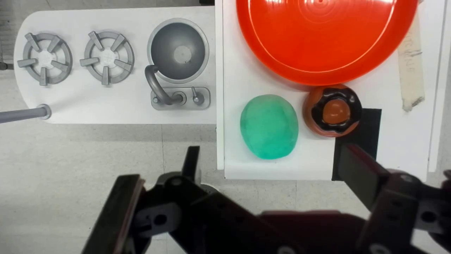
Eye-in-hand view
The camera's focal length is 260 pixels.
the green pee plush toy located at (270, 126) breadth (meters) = 0.06
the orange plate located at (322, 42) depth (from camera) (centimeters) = 29
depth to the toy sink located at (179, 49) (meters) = 0.70
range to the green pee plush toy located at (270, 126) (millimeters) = 256
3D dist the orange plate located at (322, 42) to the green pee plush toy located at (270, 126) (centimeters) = 12
